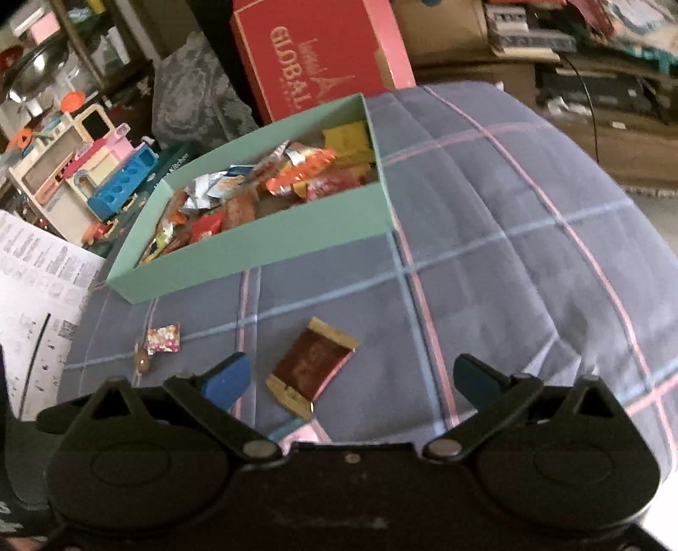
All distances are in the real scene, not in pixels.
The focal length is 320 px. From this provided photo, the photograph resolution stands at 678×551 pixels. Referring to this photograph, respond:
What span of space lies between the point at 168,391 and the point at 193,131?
1187mm

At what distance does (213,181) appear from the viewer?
0.434 meters

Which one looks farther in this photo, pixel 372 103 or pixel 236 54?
pixel 236 54

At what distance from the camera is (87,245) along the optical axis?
0.748 metres

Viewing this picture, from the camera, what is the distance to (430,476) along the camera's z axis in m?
0.047

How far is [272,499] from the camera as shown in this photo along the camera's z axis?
0.137ft

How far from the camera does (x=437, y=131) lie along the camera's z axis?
1.240 feet

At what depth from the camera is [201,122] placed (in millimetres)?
921

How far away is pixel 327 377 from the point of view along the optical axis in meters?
0.223

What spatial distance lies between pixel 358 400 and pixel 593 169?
357 millimetres

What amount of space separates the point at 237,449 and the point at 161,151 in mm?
1390

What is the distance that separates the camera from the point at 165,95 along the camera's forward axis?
93.8 centimetres

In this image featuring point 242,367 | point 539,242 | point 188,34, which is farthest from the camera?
point 188,34

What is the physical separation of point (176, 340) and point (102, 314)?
9.77 inches

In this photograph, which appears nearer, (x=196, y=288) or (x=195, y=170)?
(x=196, y=288)

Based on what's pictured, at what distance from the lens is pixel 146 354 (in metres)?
0.289

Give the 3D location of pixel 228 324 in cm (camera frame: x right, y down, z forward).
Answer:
(-12.2, 4.5, 29.4)

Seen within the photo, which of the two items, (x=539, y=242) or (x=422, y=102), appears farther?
(x=422, y=102)

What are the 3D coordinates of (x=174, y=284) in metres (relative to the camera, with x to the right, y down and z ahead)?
(-0.218, 0.006, 0.346)

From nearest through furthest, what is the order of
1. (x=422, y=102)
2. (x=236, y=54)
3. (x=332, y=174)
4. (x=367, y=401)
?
(x=367, y=401) < (x=332, y=174) < (x=422, y=102) < (x=236, y=54)

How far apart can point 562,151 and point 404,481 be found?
0.403 metres

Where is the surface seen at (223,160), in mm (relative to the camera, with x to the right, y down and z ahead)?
(-211, -197, 466)
